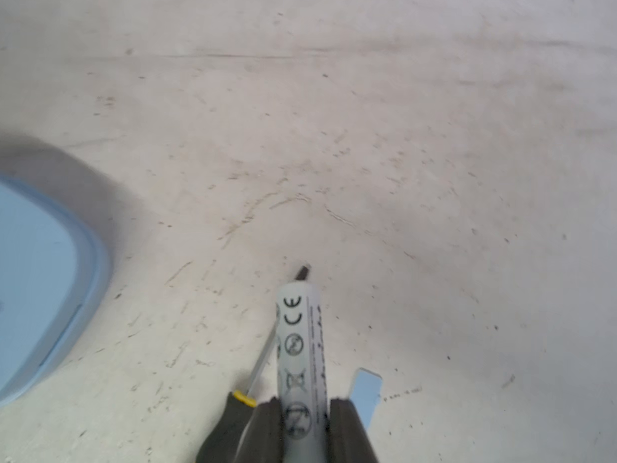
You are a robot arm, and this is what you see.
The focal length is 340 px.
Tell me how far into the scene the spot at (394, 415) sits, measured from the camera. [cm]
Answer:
Approximately 20.6 centimeters.
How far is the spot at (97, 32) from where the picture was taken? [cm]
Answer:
Approximately 20.1 centimeters.
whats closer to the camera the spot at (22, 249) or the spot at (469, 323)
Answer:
The spot at (22, 249).
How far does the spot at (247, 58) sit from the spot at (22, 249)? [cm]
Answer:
Approximately 16.0 centimeters.
